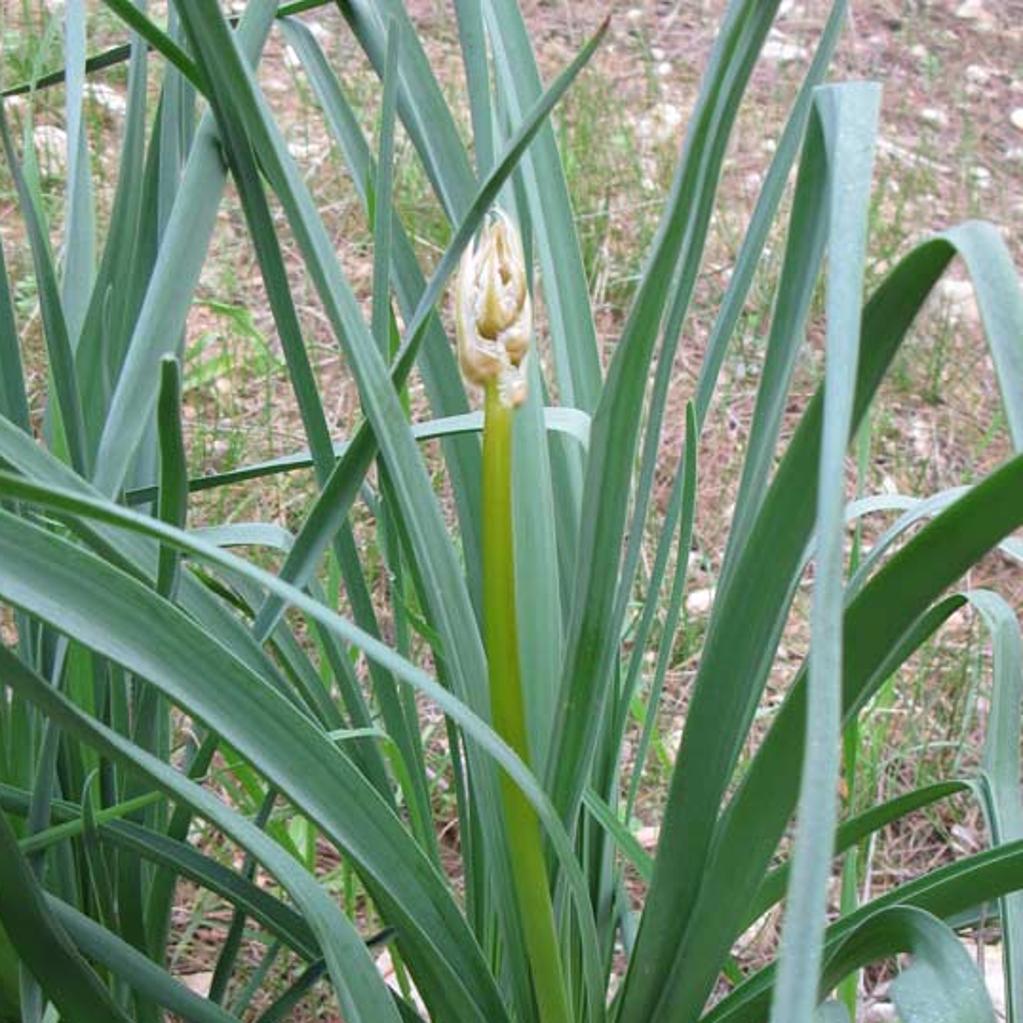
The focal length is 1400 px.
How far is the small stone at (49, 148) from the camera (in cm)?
193.9
